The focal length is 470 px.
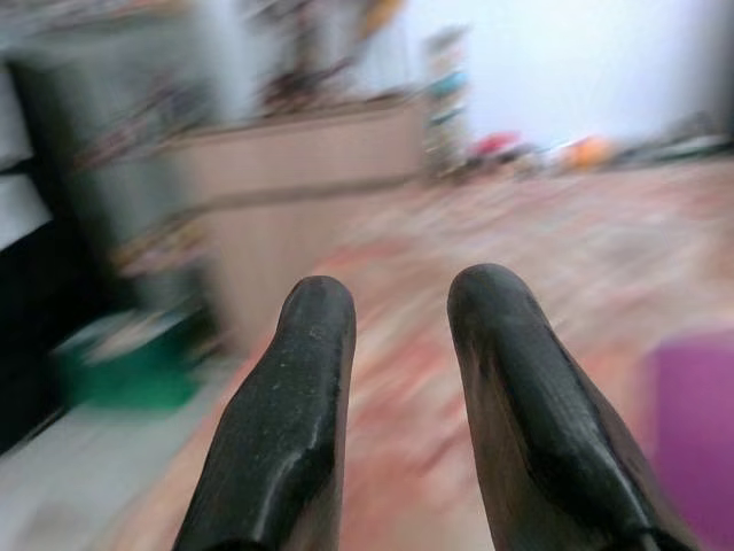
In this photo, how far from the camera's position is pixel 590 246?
1.709ft

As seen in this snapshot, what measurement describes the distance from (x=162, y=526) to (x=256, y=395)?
9.14 inches

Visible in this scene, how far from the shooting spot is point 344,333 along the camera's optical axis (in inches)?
3.17

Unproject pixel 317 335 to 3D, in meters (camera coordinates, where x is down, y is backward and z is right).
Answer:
(0.009, -0.074, -0.008)

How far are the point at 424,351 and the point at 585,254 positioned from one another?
0.818 ft

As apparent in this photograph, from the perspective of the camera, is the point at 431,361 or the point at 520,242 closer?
the point at 431,361

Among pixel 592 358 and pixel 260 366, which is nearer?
pixel 260 366

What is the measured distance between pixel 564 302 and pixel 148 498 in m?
0.346

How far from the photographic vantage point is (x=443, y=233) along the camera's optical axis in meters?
0.640

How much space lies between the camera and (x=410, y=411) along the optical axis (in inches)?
11.85

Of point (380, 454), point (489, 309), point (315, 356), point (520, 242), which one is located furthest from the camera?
point (520, 242)

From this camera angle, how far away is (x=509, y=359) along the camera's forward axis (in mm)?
71

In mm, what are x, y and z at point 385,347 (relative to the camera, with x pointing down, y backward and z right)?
(56, -377, 15)

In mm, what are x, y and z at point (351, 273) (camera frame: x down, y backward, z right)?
(-4, -536, -18)

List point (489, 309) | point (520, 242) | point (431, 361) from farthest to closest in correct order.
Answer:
point (520, 242)
point (431, 361)
point (489, 309)

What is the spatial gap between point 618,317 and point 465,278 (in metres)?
0.325

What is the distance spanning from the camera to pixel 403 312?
0.430 meters

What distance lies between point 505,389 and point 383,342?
320 millimetres

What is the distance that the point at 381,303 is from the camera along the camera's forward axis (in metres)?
0.453

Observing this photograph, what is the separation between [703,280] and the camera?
415mm

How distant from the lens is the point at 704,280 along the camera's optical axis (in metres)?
0.414

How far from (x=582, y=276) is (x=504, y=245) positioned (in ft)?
0.400
